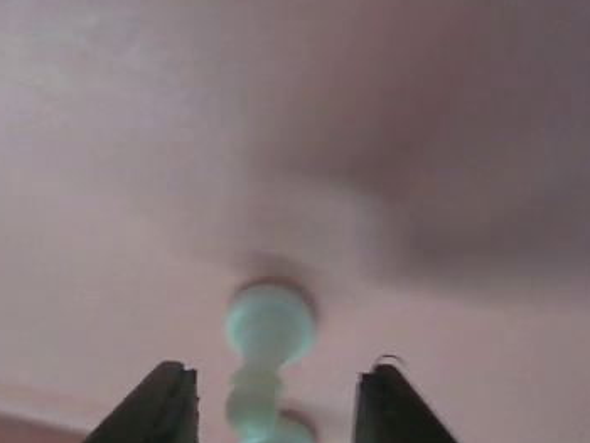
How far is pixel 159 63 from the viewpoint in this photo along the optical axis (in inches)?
3.64

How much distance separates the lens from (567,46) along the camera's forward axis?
8.4 cm

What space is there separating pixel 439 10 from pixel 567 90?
21 millimetres

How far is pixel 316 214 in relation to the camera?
10.4 cm

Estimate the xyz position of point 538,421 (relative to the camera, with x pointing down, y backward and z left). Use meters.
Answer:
(0.036, -0.125, -0.044)

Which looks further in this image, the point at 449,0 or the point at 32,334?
the point at 32,334

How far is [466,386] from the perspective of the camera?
0.400ft

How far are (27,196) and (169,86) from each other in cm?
3.4

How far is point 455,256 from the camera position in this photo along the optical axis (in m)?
0.106

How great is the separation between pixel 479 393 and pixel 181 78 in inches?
3.04

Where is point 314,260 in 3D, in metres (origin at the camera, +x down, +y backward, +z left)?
(0.006, -0.110, -0.003)

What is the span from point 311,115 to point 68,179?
42 mm

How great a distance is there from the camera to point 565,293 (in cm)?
10.7

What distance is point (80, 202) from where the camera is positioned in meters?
0.109

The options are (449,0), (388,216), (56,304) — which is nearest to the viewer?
(449,0)

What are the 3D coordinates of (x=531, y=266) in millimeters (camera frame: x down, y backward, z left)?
(7, -105, -37)

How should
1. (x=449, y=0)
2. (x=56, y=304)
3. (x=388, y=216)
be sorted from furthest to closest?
1. (x=56, y=304)
2. (x=388, y=216)
3. (x=449, y=0)

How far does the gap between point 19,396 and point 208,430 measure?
41 mm

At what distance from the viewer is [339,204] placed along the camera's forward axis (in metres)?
0.103

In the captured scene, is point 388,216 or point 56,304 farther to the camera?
point 56,304

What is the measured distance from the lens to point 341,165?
0.324 feet

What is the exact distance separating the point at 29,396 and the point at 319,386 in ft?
0.205
